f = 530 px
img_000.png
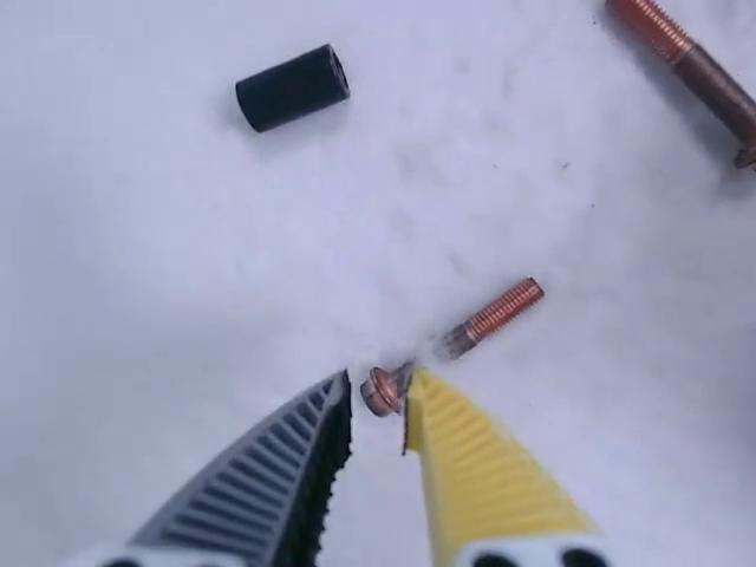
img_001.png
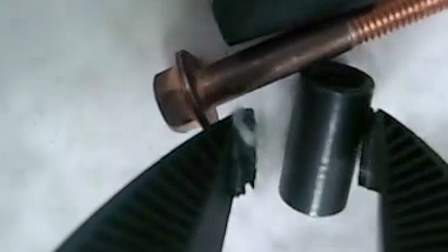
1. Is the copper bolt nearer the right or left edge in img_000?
right
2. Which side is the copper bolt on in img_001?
right
